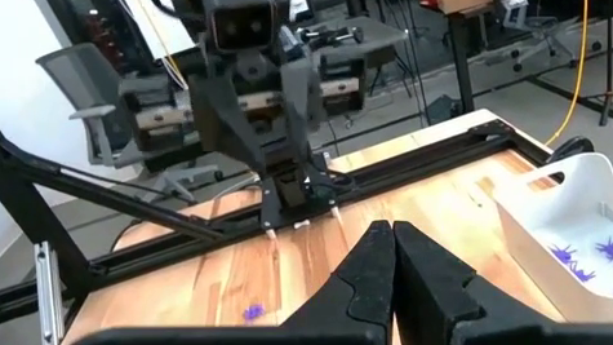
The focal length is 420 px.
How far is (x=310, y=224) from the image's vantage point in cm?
67.1

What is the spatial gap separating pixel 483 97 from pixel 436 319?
3.22 meters

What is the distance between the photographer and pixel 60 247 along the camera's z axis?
67.5 cm

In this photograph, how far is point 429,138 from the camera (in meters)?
0.77

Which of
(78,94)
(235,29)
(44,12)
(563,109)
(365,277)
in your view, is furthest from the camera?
(44,12)

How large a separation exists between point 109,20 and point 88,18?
160 mm

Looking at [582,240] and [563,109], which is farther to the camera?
[563,109]

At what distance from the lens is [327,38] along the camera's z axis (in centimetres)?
113.2

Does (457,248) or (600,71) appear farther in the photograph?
(600,71)

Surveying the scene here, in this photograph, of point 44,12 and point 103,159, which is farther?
point 44,12

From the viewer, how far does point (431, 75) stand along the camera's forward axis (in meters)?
3.46

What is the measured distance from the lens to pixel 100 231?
2.90 m

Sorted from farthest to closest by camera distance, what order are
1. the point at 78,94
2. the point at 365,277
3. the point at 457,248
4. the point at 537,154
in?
the point at 78,94
the point at 537,154
the point at 457,248
the point at 365,277

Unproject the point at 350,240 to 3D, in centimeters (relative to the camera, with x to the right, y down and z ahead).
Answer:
(6.5, 9.7, 59.4)

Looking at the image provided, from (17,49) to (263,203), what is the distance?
312.4cm

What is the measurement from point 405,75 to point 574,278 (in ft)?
10.97

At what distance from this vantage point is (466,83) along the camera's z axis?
8.426 feet

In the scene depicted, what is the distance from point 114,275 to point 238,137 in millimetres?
527

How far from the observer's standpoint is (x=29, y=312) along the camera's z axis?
714 millimetres

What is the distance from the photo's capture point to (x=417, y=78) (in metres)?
3.38

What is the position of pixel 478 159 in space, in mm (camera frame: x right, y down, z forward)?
(285, -21, 662)

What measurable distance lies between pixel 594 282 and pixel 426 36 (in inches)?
132.08

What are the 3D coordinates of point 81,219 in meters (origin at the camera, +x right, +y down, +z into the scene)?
(-1.601, 0.333, 3.209)
